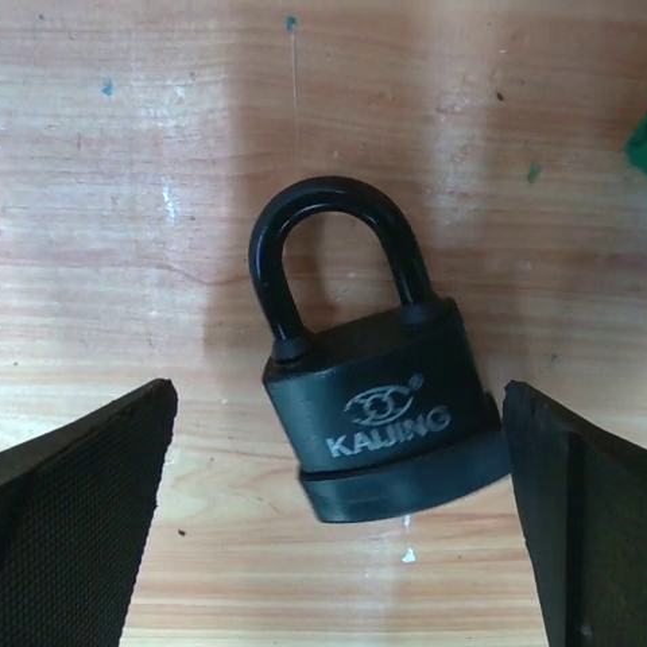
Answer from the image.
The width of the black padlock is 5.0cm.
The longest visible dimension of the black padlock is 8.5cm.
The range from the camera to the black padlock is 13.8cm.
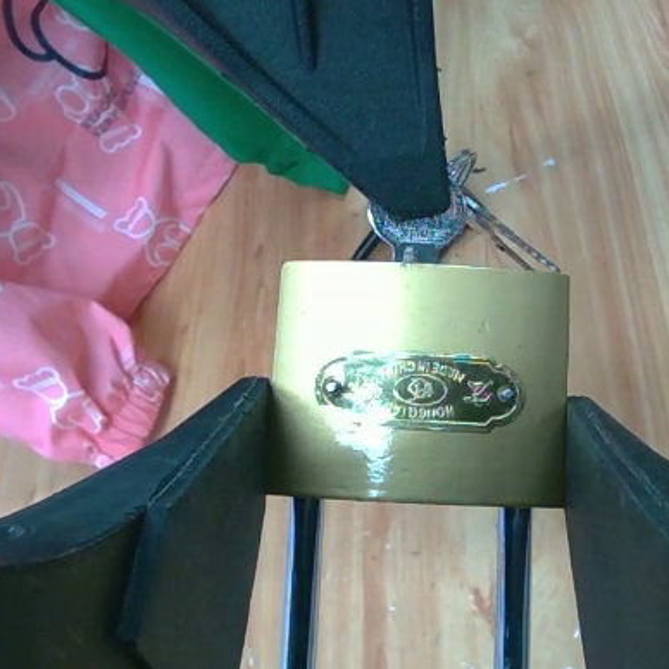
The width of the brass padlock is 5.4cm.
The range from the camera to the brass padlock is 13.6cm.
